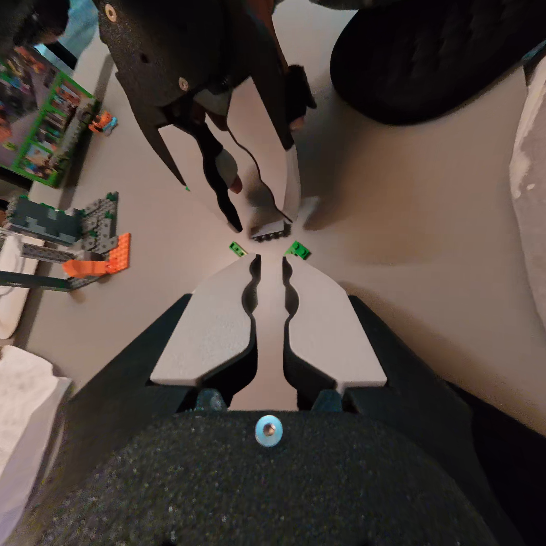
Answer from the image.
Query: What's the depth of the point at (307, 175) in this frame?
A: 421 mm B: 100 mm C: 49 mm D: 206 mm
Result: D
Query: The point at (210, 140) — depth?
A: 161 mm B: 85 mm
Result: A
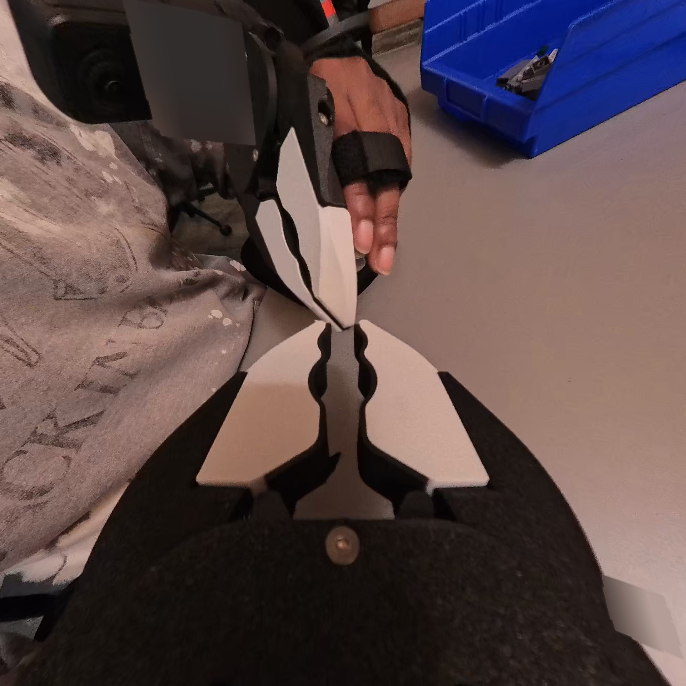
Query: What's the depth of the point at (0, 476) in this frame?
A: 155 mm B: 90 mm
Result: A
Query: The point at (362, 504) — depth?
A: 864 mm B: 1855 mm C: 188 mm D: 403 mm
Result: C
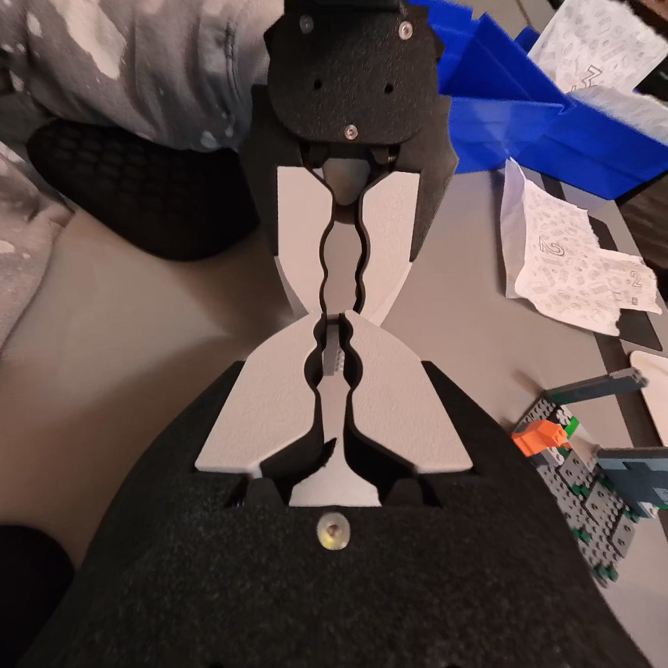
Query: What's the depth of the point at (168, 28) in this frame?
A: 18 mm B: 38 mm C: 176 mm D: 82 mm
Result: C
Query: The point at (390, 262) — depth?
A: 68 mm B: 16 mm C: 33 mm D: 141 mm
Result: D
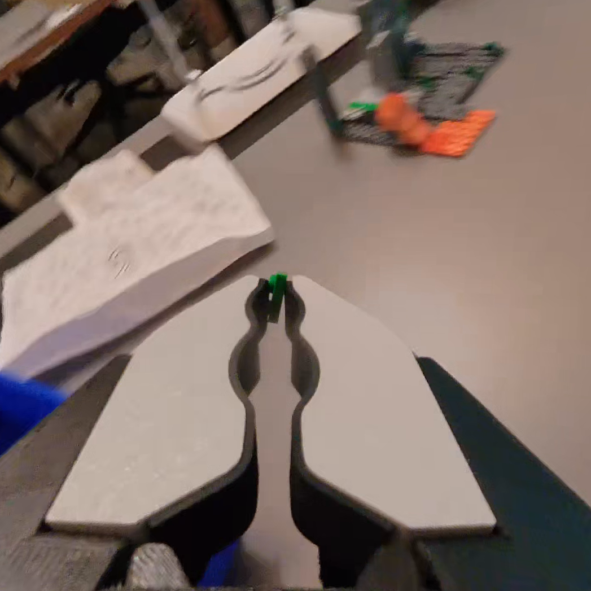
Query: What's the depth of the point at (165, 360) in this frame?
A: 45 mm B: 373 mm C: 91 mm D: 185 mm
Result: C
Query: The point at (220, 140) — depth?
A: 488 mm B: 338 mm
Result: A
